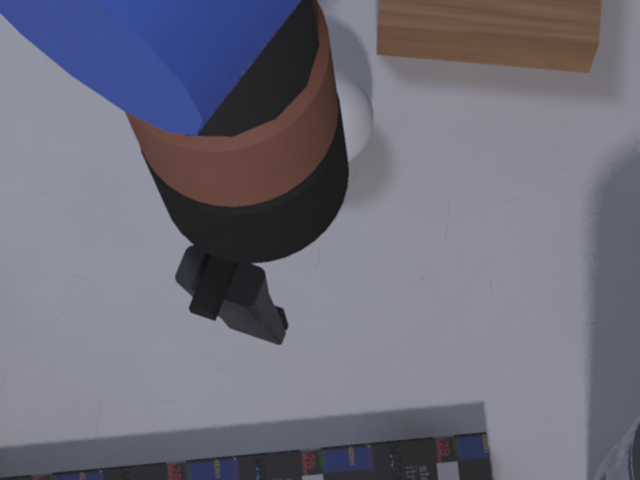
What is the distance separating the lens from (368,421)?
0.717m

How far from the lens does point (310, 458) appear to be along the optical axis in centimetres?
69.6

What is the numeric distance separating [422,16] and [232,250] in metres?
0.260

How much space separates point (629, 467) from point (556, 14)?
0.228 metres

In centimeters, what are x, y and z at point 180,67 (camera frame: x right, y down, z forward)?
(-2.9, -3.5, 34.4)

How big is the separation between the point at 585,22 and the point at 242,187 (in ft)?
1.044

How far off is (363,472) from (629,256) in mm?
153

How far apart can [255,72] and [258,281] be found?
0.436ft

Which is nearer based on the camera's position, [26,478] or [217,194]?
[217,194]

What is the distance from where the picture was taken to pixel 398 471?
27.33 inches

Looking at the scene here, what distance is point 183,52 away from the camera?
1.128 feet

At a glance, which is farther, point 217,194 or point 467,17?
point 467,17

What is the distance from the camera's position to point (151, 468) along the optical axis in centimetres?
69.6

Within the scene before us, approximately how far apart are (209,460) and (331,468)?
51 mm

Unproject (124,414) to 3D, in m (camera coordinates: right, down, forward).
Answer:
(-0.084, 0.075, 0.720)

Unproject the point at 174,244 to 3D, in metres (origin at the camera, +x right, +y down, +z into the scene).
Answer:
(-0.064, 0.002, 0.742)

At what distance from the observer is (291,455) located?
69.7cm

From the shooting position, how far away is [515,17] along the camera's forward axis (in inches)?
28.96

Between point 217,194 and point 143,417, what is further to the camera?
point 143,417

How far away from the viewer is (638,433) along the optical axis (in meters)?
0.593

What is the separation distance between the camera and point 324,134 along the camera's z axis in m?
0.464
